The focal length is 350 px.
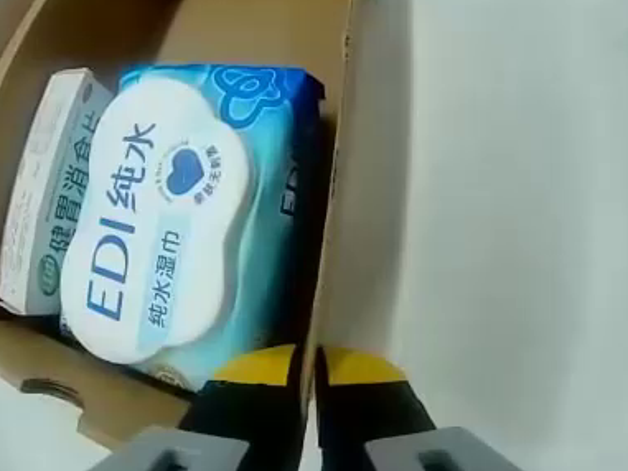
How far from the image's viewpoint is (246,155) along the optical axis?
11.2 centimetres

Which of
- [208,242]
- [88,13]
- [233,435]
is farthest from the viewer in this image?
[88,13]

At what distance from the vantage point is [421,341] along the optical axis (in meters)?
0.15

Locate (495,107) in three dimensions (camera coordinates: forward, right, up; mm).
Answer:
(163, 101, 67)

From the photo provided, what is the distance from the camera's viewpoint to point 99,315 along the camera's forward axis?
0.361 ft

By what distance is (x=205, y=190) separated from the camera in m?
0.11

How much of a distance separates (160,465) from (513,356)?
6.33 inches

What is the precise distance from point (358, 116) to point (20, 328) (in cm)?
20.1

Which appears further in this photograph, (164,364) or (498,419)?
(498,419)

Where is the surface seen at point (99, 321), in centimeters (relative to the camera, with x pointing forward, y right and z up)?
(11.0, -7.9, -3.5)

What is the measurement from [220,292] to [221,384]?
3.3 centimetres

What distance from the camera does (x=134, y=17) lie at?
6.64 inches

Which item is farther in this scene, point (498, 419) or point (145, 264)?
point (498, 419)

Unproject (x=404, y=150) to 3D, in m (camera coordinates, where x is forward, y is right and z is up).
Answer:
(0.167, 0.046, 0.042)

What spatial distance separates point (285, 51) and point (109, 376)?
0.608 ft

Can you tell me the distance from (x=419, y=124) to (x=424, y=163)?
0.071 ft

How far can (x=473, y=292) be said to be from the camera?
155 millimetres

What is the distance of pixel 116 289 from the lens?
110 millimetres

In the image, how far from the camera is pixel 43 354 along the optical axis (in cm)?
10.4

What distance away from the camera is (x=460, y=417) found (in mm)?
147

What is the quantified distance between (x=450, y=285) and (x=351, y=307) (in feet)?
0.16

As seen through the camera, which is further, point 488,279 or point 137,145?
point 488,279

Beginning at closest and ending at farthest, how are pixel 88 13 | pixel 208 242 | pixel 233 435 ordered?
pixel 233 435
pixel 208 242
pixel 88 13
